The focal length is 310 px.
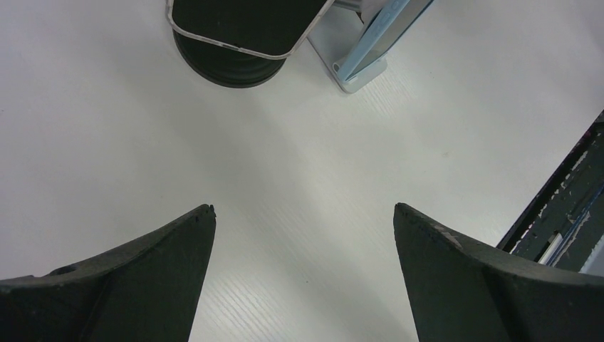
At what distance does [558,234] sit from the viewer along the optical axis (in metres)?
0.44

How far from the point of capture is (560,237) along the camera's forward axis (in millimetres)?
440

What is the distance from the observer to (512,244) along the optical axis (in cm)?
41.2

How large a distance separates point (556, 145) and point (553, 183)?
56 millimetres

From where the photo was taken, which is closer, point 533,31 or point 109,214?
point 109,214

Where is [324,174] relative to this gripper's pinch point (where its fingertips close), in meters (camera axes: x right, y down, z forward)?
(0.020, -0.016, 0.177)

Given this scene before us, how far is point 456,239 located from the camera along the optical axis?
97 millimetres

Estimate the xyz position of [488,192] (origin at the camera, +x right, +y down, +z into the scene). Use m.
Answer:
(0.238, 0.027, 0.401)

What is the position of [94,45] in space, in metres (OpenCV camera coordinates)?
(-0.183, -0.108, 0.262)

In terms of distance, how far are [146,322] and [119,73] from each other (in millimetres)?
253

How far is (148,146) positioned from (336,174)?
0.18 meters

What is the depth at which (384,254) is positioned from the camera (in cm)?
34.5

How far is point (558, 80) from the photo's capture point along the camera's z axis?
0.46 m

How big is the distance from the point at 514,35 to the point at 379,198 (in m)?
0.32

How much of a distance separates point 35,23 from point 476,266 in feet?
1.14

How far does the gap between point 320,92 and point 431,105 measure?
146 millimetres

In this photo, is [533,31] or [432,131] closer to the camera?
[432,131]

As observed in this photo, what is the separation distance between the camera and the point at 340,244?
1.077ft

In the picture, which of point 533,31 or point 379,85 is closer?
point 379,85

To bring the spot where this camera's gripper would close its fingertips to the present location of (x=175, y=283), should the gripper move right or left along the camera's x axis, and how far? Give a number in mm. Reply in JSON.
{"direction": "left", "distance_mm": 43}

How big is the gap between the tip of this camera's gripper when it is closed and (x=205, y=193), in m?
0.17

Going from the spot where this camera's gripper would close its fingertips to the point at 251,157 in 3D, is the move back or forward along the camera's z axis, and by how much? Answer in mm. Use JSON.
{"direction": "forward", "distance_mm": 152}

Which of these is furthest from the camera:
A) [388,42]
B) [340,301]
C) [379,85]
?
[379,85]

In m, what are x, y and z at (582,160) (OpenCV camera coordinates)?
(0.421, -0.017, 0.466)

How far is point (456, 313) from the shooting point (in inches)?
3.37

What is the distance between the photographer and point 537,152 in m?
0.44

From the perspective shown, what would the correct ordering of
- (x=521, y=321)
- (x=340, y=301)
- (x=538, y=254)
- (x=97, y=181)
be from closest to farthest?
(x=521, y=321) → (x=97, y=181) → (x=340, y=301) → (x=538, y=254)
